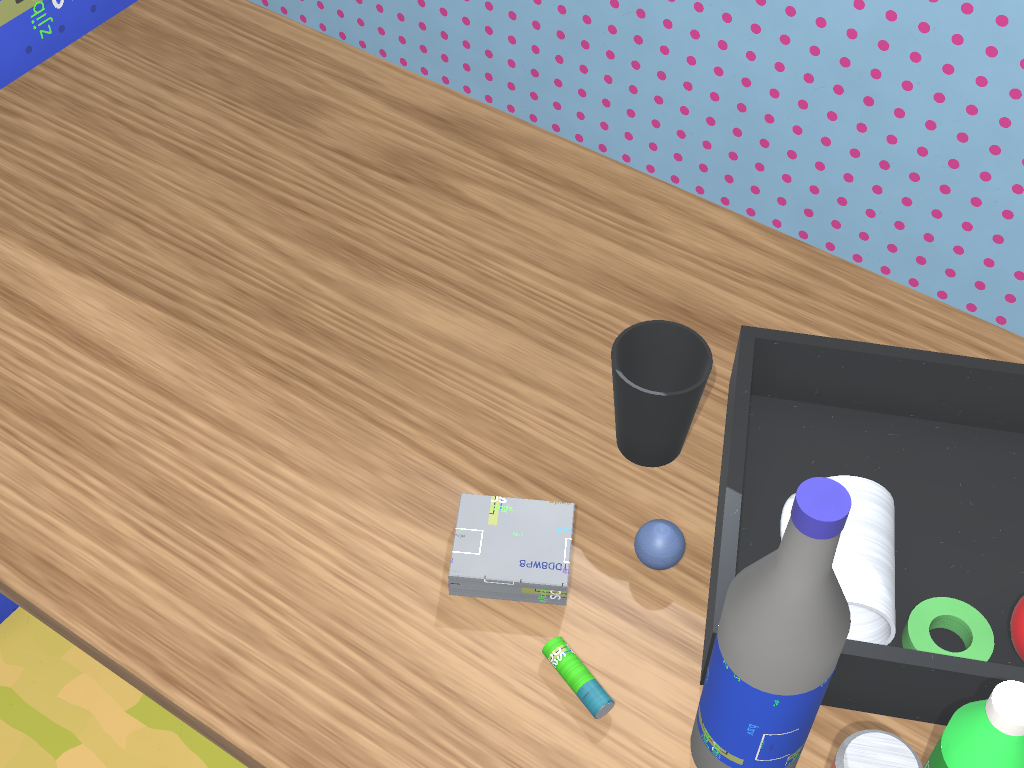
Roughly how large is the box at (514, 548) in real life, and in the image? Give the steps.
Real span ≈ 9.1 cm
Edges: (453, 543), (570, 554)
Span in the image = √((570 − 453)² + (554 − 543)²) = 118 px
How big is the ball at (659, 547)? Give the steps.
Real span ≈ 3.8 cm
Edges: (659, 519), (659, 569)
Span in the image = 569 − 519 = 50 px
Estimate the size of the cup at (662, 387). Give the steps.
Real span ≈ 12.2 cm
Edges: (662, 320), (662, 465)
Span in the image = 465 − 320 = 145 px
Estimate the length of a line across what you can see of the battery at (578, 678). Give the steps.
Real span ≈ 6.8 cm
Edges: (549, 641), (606, 712)
Span in the image = √((606 − 549)² + (712 − 641)²) = 91 px
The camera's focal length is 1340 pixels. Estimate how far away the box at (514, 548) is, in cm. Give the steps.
Distance from the camera = focal length × real span ÷ span in the image = 1340 × 9.1 ÷ 118 = 103.3 cm
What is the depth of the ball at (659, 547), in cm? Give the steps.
Distance from the camera = focal length × real span ÷ span in the image = 1340 × 3.8 ÷ 50 = 101.8 cm
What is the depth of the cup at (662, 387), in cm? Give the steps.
Distance from the camera = focal length × real span ÷ span in the image = 1340 × 12.2 ÷ 145 = 112.7 cm
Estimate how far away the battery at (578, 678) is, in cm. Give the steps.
Distance from the camera = focal length × real span ÷ span in the image = 1340 × 6.8 ÷ 91 = 100.1 cm
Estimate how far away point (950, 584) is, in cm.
104.5
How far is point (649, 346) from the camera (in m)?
1.098
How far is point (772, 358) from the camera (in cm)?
113.1
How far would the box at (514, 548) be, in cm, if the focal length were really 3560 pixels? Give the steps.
Distance from the camera = focal length × real span ÷ span in the image = 3560 × 9.1 ÷ 118 = 274.5 cm
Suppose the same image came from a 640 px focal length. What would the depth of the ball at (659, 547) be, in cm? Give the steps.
Distance from the camera = focal length × real span ÷ span in the image = 640 × 3.8 ÷ 50 = 48.6 cm
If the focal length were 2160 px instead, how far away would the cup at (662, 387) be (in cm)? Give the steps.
Distance from the camera = focal length × real span ÷ span in the image = 2160 × 12.2 ÷ 145 = 181.7 cm
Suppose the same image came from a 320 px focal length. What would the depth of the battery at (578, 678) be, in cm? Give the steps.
Distance from the camera = focal length × real span ÷ span in the image = 320 × 6.8 ÷ 91 = 23.9 cm
